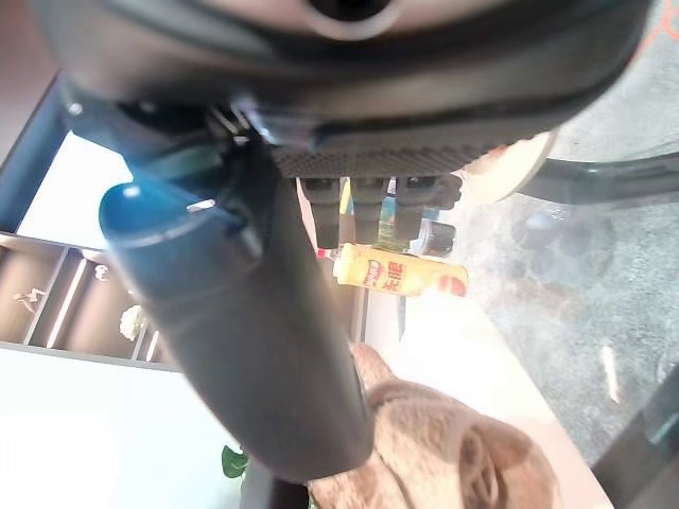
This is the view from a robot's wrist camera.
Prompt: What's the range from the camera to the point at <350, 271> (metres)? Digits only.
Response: 0.474

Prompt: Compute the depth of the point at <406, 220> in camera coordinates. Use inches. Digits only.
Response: 5.4

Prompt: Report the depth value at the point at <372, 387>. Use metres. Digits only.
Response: 0.136

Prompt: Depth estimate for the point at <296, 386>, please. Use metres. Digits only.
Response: 0.072

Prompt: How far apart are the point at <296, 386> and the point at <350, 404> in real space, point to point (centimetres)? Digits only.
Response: 2.1

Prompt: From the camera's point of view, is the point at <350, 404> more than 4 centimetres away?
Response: Yes

